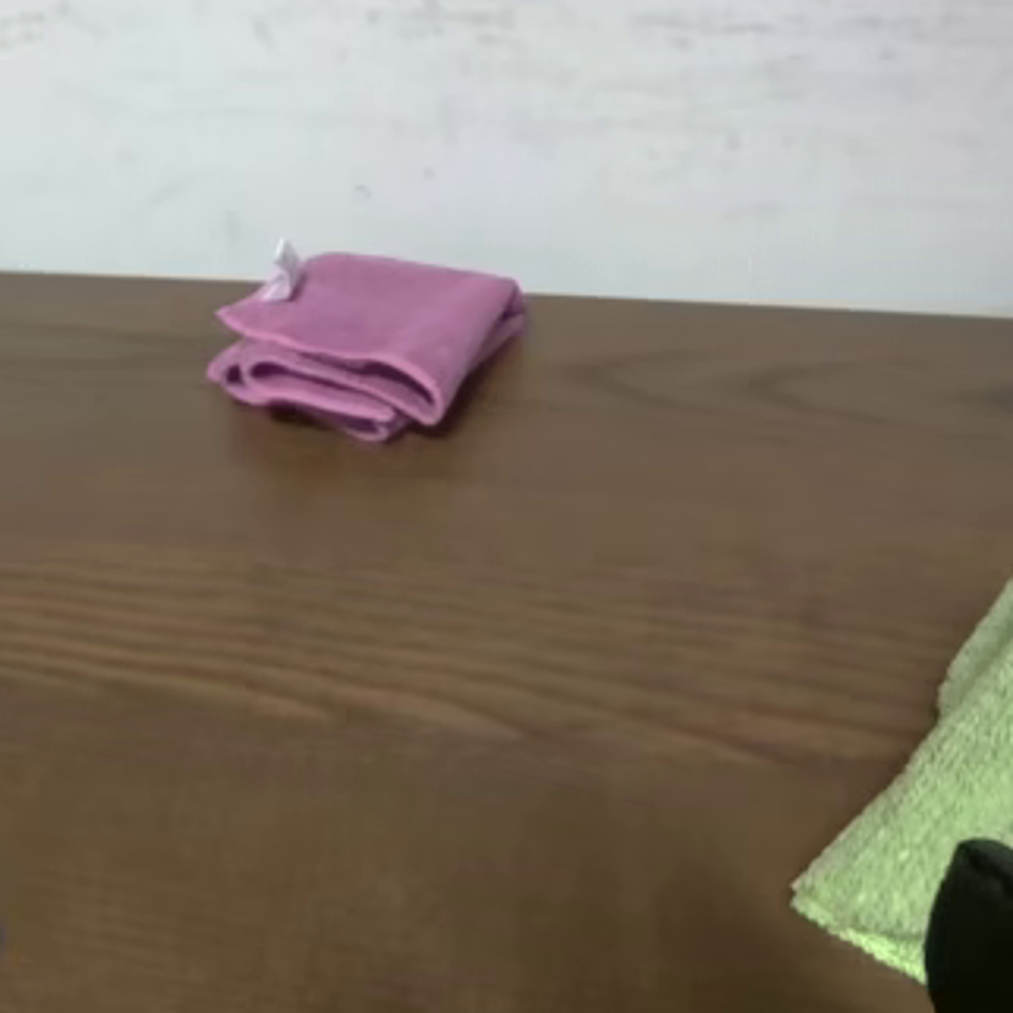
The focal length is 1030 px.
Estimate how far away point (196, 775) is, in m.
0.31
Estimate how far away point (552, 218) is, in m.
0.62
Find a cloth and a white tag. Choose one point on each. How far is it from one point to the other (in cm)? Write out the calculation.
Cloth: at (360, 350), depth ≈ 45.4 cm
White tag: at (281, 287), depth ≈ 50.0 cm
Gap across the image ≈ 5.8 cm
Depth gap = 50.0 - 45.4 = 4.6 cm
Total distance = √(gap across the image² + depth gap²) = √(5.8² + 4.6²) = 7.4 cm
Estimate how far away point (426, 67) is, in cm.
58.2
